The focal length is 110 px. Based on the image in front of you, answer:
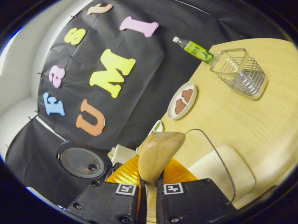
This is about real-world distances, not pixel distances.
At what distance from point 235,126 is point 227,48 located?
1.447ft

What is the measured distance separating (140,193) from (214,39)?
0.909 m

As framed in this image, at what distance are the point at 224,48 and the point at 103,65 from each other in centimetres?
82.9

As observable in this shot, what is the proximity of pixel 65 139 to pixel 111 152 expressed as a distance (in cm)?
56.8

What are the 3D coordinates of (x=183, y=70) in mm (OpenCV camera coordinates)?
(234, -314, 673)

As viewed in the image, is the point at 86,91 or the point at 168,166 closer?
the point at 168,166

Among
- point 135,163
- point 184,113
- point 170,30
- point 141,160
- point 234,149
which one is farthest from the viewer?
point 170,30

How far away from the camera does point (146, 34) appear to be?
0.585m

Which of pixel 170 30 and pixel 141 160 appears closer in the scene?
pixel 141 160

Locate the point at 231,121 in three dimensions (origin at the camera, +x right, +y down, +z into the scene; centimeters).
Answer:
(20.5, 2.9, 21.5)

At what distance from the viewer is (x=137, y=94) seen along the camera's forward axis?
0.775 m

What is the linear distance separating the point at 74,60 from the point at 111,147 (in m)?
0.918

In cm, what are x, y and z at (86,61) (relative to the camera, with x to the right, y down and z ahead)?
(-53.0, -47.9, 71.2)

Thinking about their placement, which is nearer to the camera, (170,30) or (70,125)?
(170,30)

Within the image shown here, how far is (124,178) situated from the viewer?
0.271 feet

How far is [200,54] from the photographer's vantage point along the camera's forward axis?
367 mm

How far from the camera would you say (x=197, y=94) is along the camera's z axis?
1.476 feet

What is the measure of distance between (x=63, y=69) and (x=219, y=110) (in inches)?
46.64

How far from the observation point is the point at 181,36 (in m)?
0.548

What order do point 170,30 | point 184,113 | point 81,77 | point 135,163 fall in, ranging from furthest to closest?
point 81,77 → point 170,30 → point 184,113 → point 135,163

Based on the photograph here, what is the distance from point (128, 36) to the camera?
0.612 m

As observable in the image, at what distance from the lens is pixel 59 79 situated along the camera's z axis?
740 millimetres

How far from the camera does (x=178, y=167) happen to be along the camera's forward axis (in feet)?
0.332
